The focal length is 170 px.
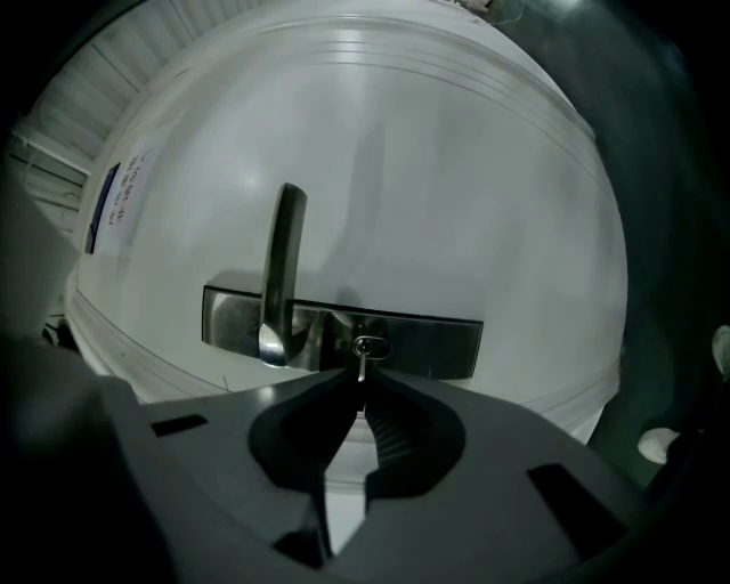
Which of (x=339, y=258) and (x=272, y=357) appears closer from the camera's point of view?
(x=272, y=357)

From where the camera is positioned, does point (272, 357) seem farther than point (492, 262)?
No

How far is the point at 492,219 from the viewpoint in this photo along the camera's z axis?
17.5 centimetres

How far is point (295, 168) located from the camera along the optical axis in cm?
16.9

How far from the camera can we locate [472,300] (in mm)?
172

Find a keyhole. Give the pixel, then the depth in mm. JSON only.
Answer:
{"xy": [367, 343], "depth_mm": 160}

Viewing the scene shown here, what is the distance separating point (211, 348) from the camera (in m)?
0.162

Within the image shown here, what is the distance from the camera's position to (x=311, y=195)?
6.66 inches

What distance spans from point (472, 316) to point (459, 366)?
5.8 cm

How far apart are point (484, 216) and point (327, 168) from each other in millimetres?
192

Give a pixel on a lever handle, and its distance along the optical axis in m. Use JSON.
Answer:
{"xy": [282, 268], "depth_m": 0.105}

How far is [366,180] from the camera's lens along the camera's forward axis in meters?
0.171

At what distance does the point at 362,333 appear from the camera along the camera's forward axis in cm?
16.1

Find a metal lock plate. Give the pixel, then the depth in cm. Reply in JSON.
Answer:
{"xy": [422, 343], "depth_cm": 16.4}

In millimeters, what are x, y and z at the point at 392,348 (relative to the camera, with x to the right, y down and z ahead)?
(26, 59, 162)

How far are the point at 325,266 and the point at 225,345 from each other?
145mm

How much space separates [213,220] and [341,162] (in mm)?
171

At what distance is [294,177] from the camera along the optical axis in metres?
0.169

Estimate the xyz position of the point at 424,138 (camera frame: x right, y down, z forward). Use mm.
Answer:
(76, -195, 176)

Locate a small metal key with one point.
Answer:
[362, 366]
